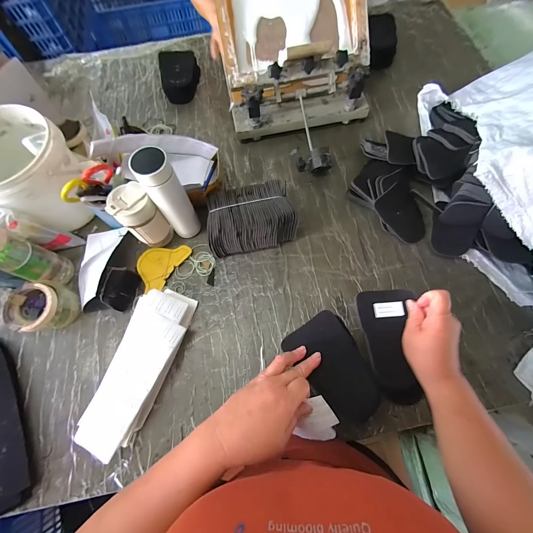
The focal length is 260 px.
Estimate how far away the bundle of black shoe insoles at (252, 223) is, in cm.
60.1
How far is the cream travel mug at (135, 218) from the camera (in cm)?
57.2
